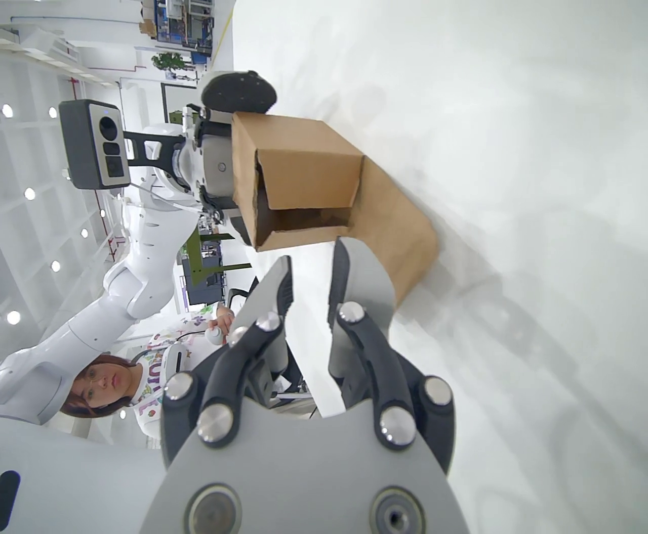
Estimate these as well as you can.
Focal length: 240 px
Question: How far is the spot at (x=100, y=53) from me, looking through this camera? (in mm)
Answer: 3570

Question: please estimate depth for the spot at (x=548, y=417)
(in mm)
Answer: 86

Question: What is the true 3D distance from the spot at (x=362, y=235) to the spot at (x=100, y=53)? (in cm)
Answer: 602.3

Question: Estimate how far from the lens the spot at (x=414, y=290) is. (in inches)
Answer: 5.8

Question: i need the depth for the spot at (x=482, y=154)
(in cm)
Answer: 10.1

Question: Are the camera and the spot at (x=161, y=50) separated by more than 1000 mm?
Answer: Yes

